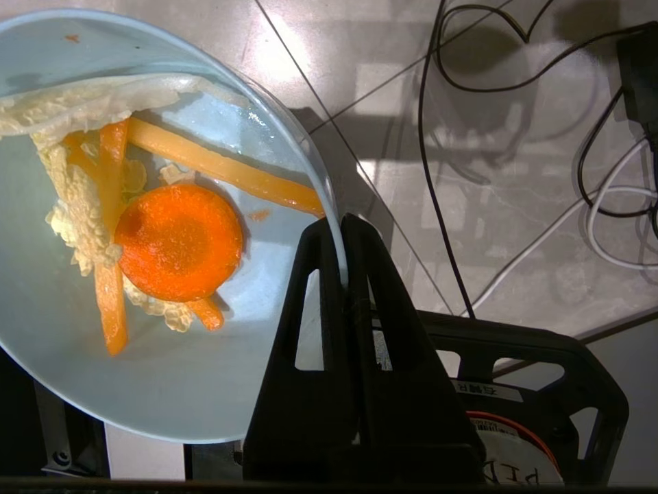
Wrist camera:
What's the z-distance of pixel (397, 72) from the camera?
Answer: 661 millimeters.
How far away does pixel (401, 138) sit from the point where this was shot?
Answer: Looks like 686 millimeters.
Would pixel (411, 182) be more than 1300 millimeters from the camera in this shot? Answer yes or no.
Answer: No
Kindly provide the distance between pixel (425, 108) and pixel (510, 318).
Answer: roughly 381 millimeters
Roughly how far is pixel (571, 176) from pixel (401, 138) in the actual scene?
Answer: approx 257 millimeters
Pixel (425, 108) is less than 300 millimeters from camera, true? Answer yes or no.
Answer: No
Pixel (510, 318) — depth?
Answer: Close to 775 millimeters.
